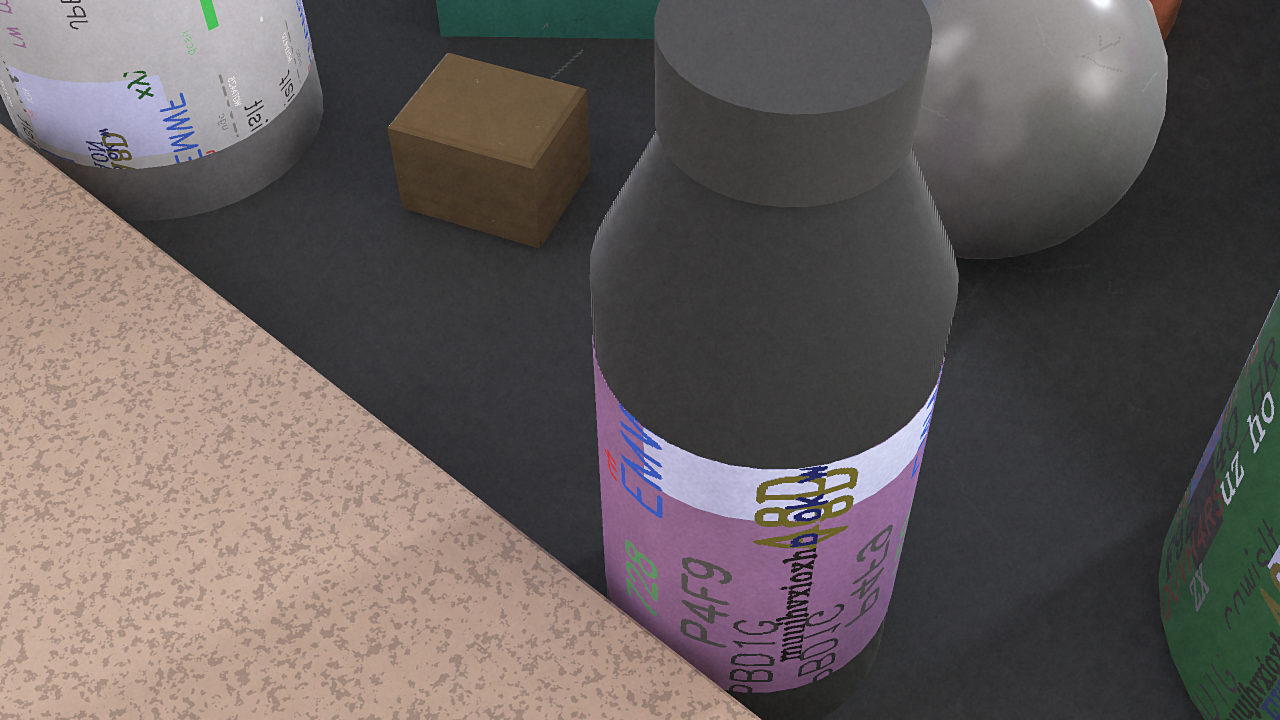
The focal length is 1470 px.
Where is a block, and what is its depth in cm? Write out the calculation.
Location: (491, 149)
Edge pixels: (394, 119), (586, 175)
Size in the image = sqrt((586 - 394)**2 + (175 - 119)**2) = 200 px
True size ~ 4.3 cm
Distance = focal length * true size / size in the image = 1470 * 4.3 / 200 = 31.6 cm
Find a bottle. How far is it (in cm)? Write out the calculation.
Location: (771, 342)
Edge pixels: (593, 360), (943, 360)
Size in the image = 943 - 593 = 350 px
True size ~ 4.4 cm
Distance = focal length * true size / size in the image = 1470 * 4.4 / 350 = 18.5 cm
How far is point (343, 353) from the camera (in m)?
0.291
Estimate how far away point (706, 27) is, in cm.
15.9
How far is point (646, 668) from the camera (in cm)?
21.5
